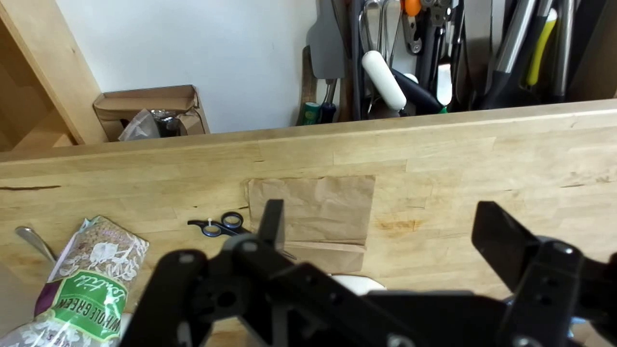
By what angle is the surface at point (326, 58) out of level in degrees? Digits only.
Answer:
3
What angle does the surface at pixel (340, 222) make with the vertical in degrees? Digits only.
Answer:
88
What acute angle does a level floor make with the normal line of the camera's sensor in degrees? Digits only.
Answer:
50
